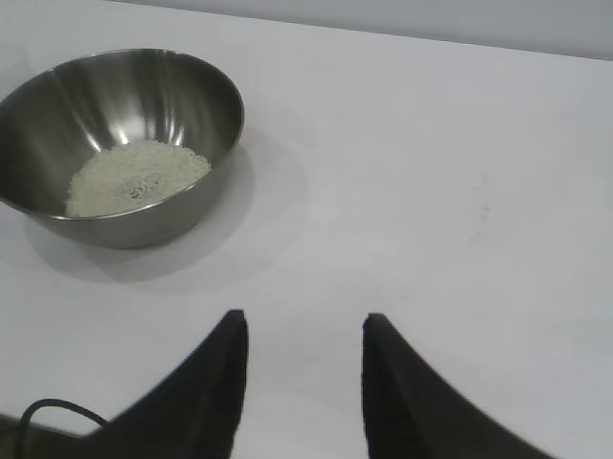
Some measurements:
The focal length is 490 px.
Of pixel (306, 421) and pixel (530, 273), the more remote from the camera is pixel (530, 273).
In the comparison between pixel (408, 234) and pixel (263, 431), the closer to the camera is pixel (263, 431).
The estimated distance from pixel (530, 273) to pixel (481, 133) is 174 mm.
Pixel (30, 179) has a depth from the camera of 412 mm.
